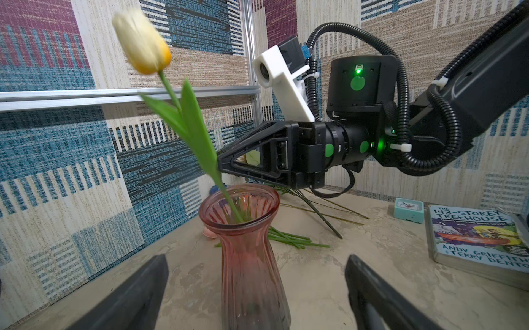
1. For the fingers to point straight at the pink vase @ (x=254, y=298), how much horizontal and vertical travel is needed? Roughly is fine.
Right: 0 centimeters, then down: 16 centimeters
2. Forward distance along the gripper's axis, fingertips to the pink vase @ (x=254, y=298)? Roughly is fine.
Approx. 7 centimeters
